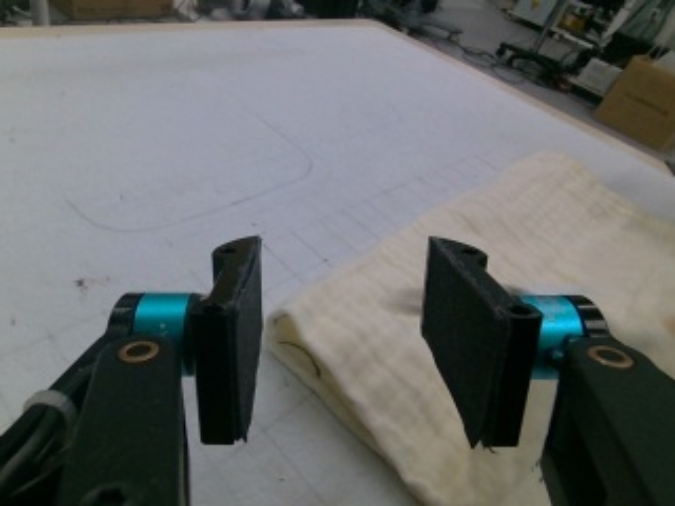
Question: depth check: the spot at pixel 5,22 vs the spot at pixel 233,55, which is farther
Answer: The spot at pixel 5,22

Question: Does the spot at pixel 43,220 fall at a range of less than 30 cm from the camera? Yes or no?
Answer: Yes

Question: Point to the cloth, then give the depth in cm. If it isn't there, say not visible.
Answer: 538,243, 27.9 cm

